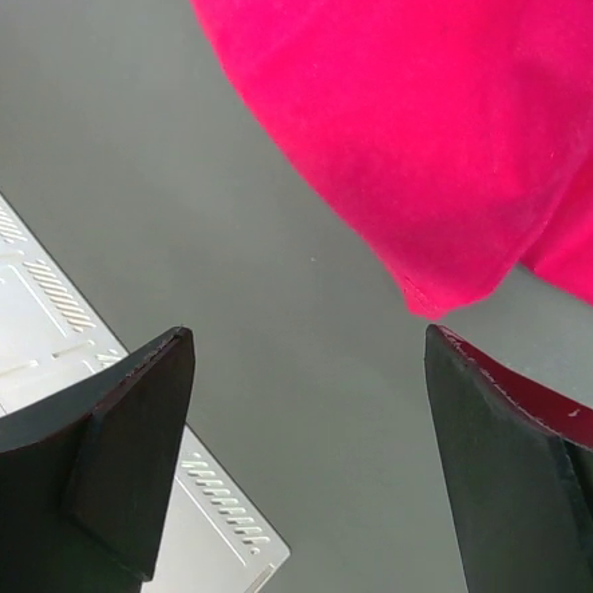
Should the operator aim the camera further right or left to frame the white slotted plastic organiser at (12, 335) in the middle? -> left
If the image were flipped top to bottom before planning, on which side, right or left, would the white slotted plastic organiser at (12, 335) appear? -> left
